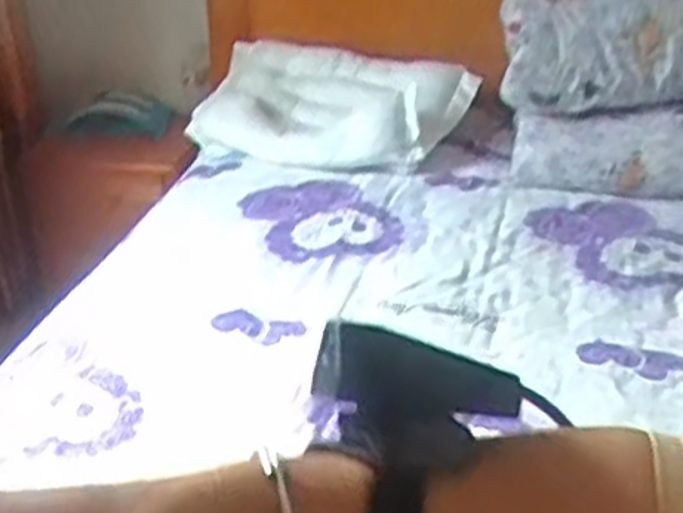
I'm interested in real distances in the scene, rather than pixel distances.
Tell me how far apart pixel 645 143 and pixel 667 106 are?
7.6 cm

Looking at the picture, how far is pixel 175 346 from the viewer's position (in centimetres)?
139.9

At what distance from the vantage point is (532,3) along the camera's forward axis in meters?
1.556

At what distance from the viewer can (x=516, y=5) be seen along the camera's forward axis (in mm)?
1630

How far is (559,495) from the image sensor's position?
33.8 cm

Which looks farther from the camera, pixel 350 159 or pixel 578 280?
pixel 350 159

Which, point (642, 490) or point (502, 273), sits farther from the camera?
point (502, 273)

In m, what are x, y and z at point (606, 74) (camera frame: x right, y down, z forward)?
(0.434, -0.297, 1.598)

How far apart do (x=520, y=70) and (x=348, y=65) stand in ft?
1.274

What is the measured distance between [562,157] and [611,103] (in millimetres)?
126

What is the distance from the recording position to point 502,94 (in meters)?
1.803

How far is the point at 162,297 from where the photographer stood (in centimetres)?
152.9

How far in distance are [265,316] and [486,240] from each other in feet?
1.262

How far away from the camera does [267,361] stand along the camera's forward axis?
134.5 centimetres

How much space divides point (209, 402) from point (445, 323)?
1.175 ft

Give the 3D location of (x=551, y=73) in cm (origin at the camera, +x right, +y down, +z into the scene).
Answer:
(35.3, -30.7, 163.3)

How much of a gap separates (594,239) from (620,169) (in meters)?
0.206

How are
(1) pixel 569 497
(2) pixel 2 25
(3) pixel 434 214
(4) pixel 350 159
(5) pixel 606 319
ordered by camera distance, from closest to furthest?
(1) pixel 569 497 → (5) pixel 606 319 → (3) pixel 434 214 → (4) pixel 350 159 → (2) pixel 2 25

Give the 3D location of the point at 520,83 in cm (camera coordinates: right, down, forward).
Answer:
(31.7, -30.6, 172.1)

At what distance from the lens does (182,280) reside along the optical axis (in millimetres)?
1570

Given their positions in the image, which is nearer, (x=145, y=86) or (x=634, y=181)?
(x=634, y=181)

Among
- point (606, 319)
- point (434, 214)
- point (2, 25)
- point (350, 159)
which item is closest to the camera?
point (606, 319)

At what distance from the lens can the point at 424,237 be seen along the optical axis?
159.8 cm
